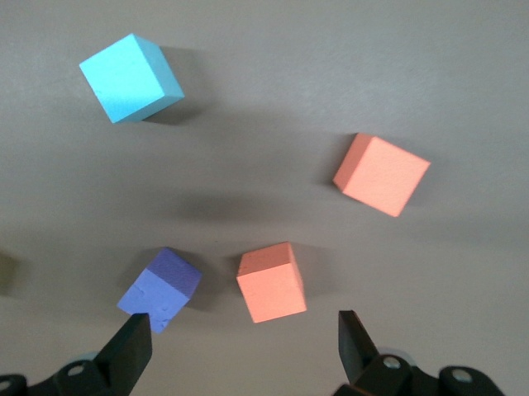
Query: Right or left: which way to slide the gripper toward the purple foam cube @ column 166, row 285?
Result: left
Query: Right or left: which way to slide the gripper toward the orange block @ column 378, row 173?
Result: right
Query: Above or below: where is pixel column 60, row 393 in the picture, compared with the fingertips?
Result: below
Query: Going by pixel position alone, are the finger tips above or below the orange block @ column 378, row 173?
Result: below
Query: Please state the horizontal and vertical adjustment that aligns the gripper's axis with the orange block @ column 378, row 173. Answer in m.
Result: right 0.117 and up 0.068
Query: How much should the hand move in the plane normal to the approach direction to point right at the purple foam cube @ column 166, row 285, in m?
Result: left 0.096 and down 0.054
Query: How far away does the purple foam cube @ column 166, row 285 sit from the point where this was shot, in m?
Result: 0.346
